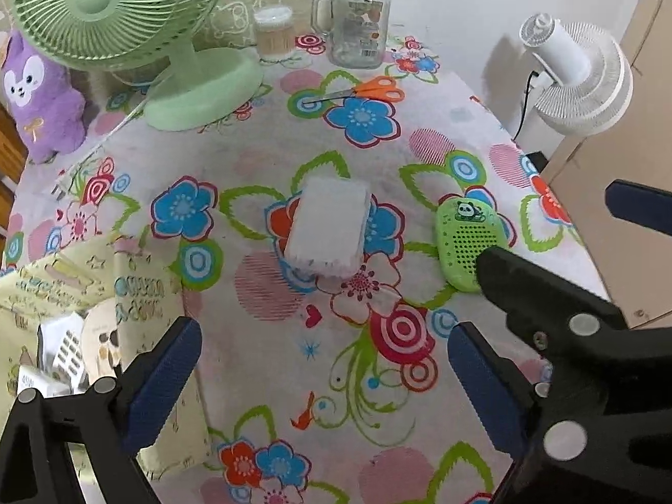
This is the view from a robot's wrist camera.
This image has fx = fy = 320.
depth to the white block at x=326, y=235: 243 mm
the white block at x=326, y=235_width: 56 mm
